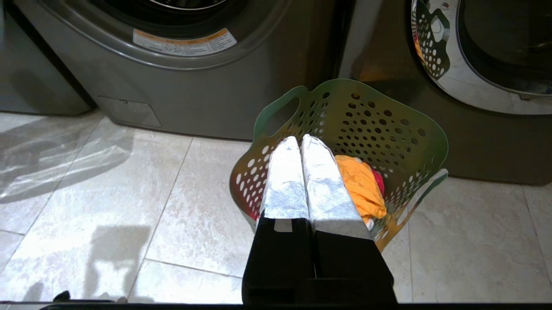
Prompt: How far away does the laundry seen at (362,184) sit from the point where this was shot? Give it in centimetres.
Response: 67 cm

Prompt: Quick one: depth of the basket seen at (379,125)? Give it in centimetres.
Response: 65 cm

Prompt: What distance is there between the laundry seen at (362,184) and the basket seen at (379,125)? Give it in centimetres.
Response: 15 cm

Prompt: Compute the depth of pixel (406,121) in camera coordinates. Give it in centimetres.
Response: 60 cm

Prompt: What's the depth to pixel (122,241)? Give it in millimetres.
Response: 732 mm

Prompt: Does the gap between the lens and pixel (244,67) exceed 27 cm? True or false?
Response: true

